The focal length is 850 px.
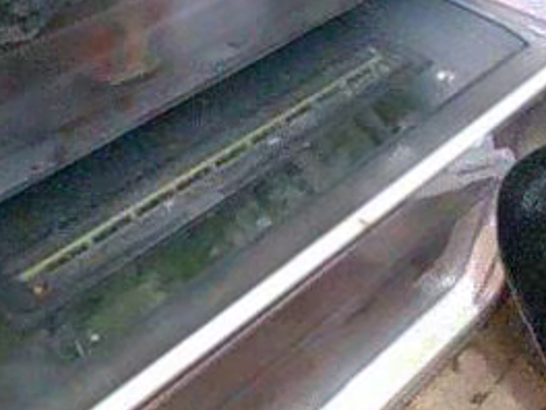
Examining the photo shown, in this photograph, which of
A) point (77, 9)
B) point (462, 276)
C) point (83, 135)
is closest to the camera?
point (77, 9)

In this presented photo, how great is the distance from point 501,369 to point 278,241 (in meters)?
0.44

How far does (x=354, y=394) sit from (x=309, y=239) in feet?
0.95

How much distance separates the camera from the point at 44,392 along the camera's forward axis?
392mm

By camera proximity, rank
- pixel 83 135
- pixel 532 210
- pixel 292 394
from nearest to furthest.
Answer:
1. pixel 532 210
2. pixel 83 135
3. pixel 292 394

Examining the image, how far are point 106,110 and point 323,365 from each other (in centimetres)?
29.8

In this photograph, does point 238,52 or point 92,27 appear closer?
point 92,27

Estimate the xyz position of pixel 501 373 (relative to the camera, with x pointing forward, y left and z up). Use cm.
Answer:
(82.9, -21.5, -15.9)

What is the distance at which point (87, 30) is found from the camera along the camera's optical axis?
0.41m

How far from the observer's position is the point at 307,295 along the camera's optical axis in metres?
0.50

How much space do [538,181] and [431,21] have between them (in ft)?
1.81

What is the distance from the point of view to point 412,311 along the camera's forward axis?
74.6 cm

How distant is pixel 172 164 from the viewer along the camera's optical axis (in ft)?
1.61

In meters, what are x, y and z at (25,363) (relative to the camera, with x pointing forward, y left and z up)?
(0.400, 0.118, -0.076)

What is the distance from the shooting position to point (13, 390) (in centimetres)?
39.1

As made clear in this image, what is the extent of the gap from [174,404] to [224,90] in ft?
0.66

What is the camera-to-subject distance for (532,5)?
61.0 centimetres

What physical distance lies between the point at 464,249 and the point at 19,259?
43.5 cm

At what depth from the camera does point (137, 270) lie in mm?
446

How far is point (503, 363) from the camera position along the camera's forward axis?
0.83m

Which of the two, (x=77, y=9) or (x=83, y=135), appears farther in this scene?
(x=83, y=135)

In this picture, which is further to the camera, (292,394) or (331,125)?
(292,394)

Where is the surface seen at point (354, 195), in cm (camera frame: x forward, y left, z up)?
(50.0, -4.7, 0.6)
